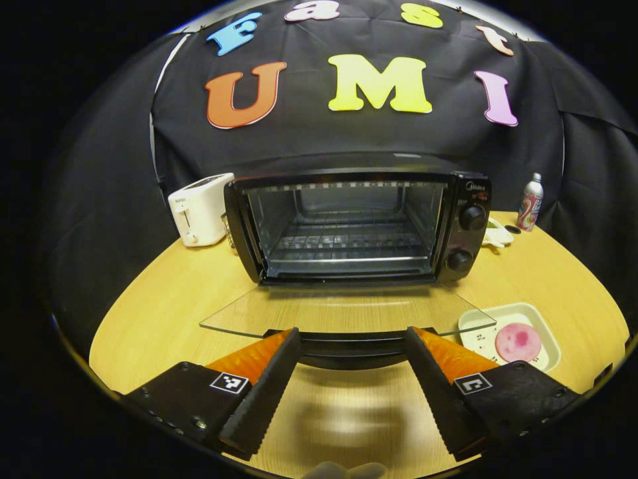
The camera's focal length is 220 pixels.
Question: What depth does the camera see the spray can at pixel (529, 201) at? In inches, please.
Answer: 13.2 in

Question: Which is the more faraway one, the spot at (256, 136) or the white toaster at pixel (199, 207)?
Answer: the spot at (256, 136)

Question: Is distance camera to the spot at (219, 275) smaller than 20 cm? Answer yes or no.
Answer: no

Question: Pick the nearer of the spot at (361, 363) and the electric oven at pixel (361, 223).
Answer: the spot at (361, 363)

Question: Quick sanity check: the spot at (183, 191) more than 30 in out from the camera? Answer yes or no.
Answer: no

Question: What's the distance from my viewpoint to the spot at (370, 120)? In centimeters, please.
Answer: 55.8 cm

